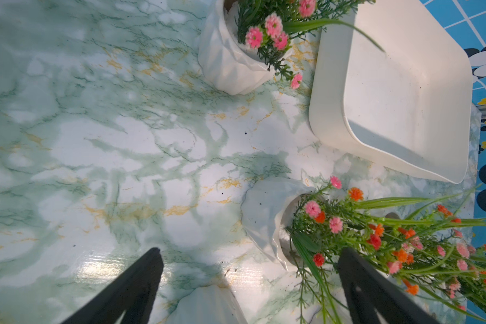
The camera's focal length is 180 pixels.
- up or down in the cam view to aim at the seated pink gypsophila seen at 255,35
- Up
- Q: Based on the wrist camera image, which vertical direction must the end effector shift to point directly at the potted gypsophila seen at 231,66?
- Up
- what's the side-to-side gap from the fingers to the seated pink gypsophila seen at 255,35
[mm]
- 5 mm to the right
- Along the gripper's pointing direction, would the seated pink gypsophila seen at 255,35 lie beyond a 100 mm advance? (yes/no)
- No
- gripper to the potted gypsophila seen at 231,66: go left or go right?
- Left
